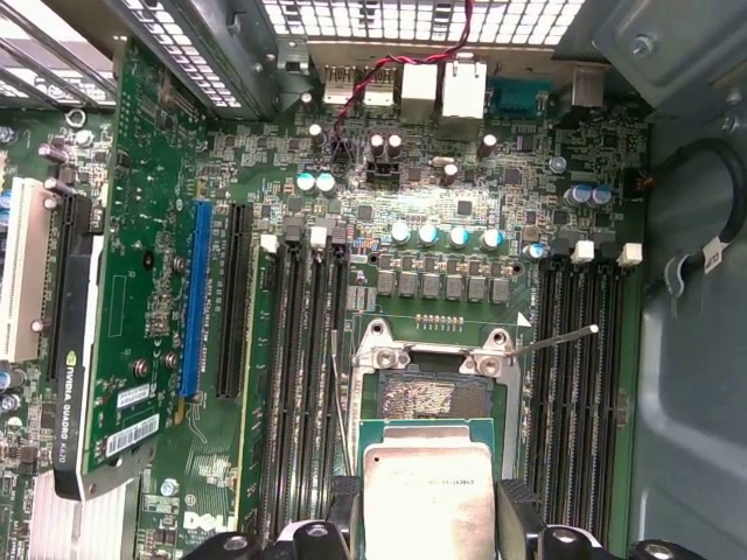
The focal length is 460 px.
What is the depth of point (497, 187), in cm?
21.3
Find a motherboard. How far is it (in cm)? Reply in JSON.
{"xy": [227, 267], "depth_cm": 20.9}
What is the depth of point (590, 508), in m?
0.205
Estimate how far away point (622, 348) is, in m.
0.207
